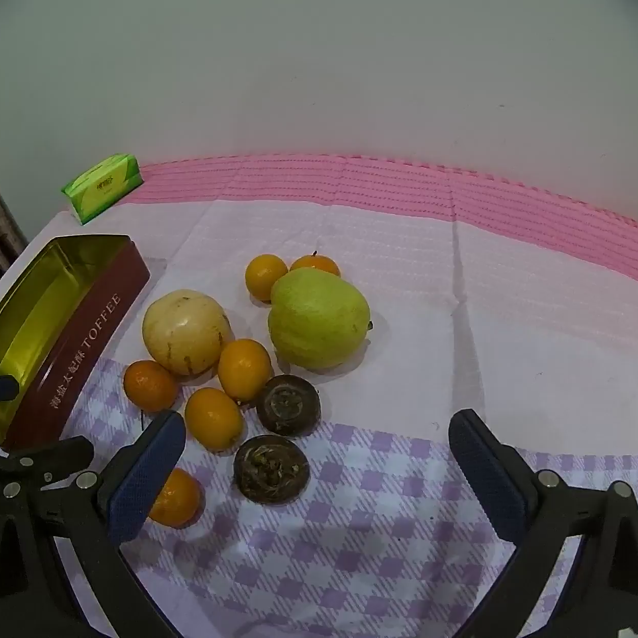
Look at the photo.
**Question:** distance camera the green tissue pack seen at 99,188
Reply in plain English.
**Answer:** Somewhere near 376mm.

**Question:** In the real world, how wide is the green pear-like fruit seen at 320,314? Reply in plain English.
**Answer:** About 60mm, judging by the image.

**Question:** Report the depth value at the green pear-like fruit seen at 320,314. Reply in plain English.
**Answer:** It's about 175mm away.

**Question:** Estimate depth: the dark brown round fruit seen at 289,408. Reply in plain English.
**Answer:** The depth is 177mm.

